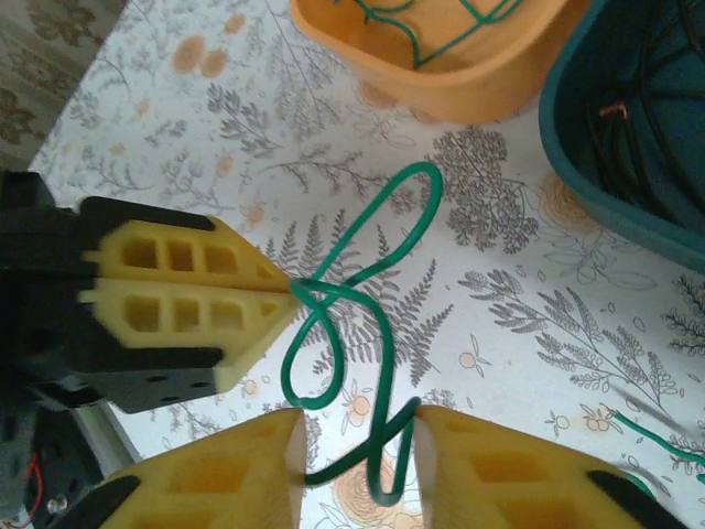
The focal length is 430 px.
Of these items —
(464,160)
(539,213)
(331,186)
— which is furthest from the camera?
(331,186)

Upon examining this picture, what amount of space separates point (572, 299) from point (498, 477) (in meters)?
0.163

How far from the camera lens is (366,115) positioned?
0.290m

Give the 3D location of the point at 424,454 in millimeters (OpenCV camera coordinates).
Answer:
(13, 37, 83)

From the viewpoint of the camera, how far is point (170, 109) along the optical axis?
0.386m

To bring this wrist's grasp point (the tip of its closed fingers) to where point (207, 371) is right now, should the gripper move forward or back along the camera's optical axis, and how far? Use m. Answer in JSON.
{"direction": "forward", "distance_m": 0.030}

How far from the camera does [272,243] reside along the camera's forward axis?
301 millimetres

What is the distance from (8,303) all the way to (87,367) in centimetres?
2.6

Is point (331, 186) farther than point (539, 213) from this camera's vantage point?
Yes

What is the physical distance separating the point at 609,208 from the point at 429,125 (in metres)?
0.141

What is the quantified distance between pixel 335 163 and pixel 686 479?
24.7 centimetres

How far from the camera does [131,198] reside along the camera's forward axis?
1.253 ft

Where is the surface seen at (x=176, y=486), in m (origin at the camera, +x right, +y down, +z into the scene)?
(-0.026, 0.033, 0.063)

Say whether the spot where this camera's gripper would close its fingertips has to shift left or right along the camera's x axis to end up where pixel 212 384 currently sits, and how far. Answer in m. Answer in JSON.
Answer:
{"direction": "left", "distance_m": 0.046}

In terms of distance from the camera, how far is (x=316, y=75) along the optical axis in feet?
1.040

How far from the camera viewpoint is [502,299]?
8.88 inches

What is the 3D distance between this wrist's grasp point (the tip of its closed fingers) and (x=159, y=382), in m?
0.063

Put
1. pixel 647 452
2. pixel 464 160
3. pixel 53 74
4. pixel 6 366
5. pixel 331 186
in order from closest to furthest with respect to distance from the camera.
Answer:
pixel 6 366, pixel 647 452, pixel 464 160, pixel 331 186, pixel 53 74

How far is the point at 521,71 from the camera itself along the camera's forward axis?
19.8 centimetres

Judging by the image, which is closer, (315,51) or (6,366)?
(6,366)

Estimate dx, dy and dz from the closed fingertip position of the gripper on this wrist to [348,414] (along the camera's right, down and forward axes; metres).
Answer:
(-0.005, 0.052, 0.156)

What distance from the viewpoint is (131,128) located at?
40.6 centimetres

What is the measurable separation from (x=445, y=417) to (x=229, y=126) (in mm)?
322

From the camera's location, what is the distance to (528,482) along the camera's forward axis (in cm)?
6.4

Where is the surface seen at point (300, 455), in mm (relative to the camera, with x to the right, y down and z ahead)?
(-11, 38, 85)

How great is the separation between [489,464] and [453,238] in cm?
18.3

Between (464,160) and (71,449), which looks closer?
(464,160)
